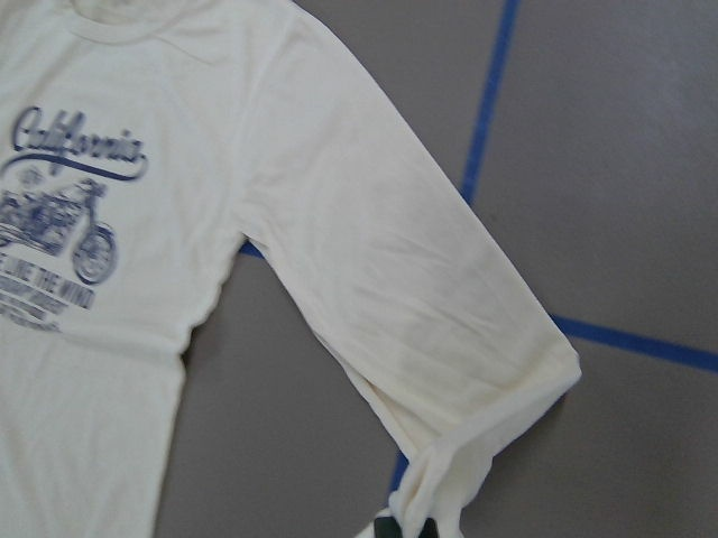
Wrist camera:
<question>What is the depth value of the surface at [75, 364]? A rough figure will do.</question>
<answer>46cm.</answer>
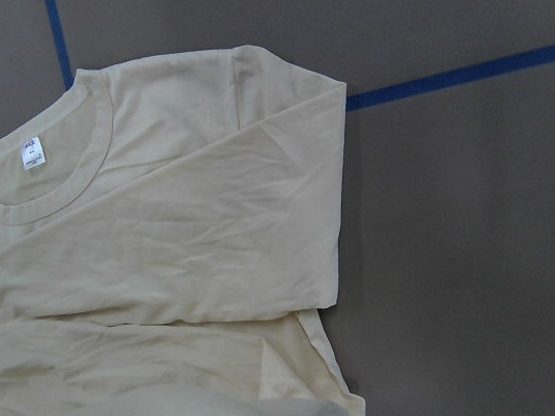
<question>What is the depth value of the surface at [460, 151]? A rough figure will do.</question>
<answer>32cm.</answer>
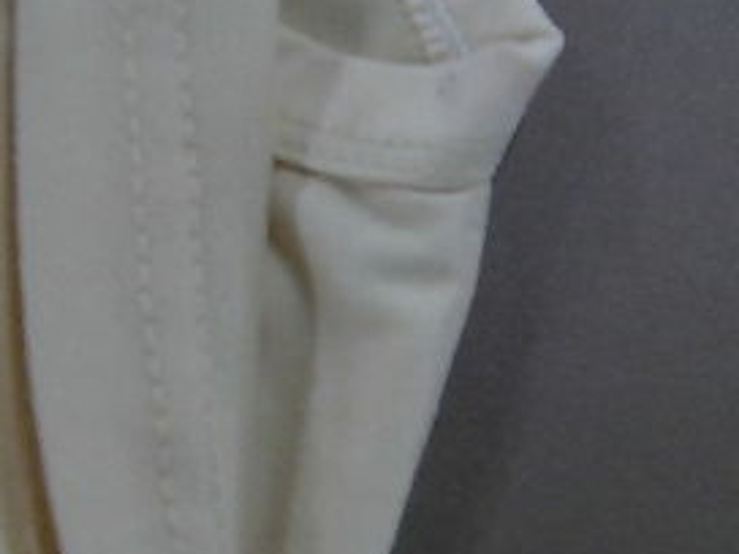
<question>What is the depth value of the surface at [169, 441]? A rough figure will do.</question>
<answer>15cm.</answer>
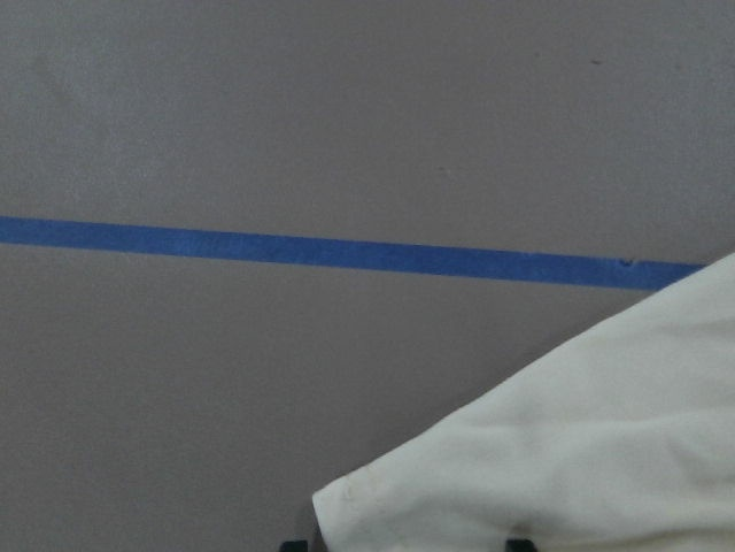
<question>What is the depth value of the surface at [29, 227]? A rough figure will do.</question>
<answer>19cm.</answer>
